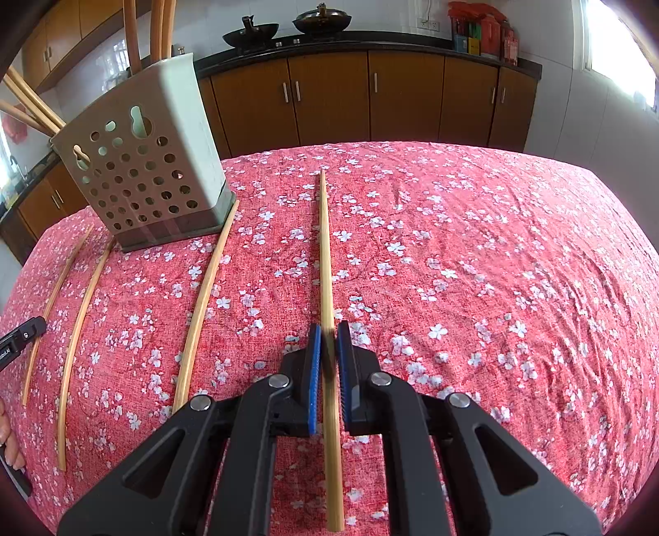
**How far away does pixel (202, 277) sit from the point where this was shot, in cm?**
16.5

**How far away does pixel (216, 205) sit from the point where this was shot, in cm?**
18.3

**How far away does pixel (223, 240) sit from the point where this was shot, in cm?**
18.0

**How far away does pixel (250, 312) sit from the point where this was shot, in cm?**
14.3

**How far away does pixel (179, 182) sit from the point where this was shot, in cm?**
15.5

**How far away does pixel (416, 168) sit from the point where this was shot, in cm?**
23.9

